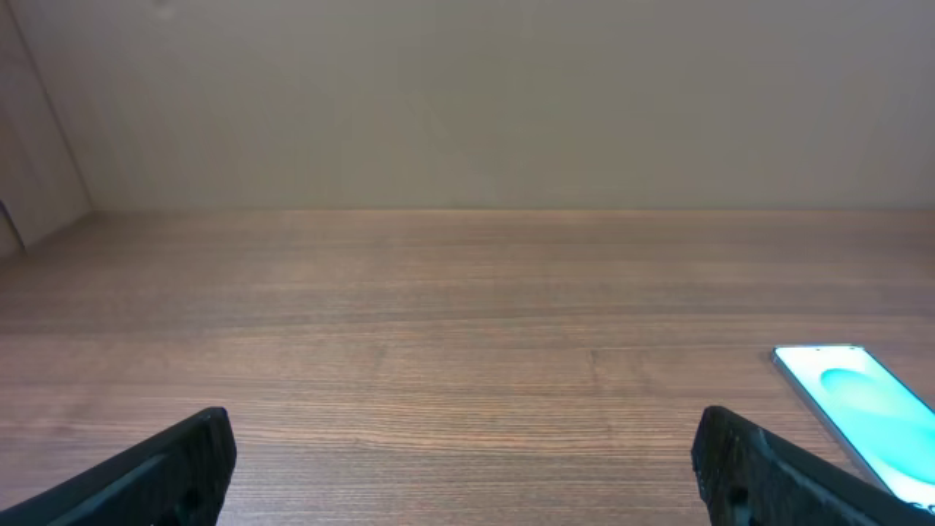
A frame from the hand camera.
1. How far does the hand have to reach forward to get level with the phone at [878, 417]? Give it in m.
roughly 0.162 meters
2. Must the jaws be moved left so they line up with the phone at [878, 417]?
no
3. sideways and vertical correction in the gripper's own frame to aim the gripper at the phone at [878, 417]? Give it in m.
right 0.270 meters, down 0.153 meters
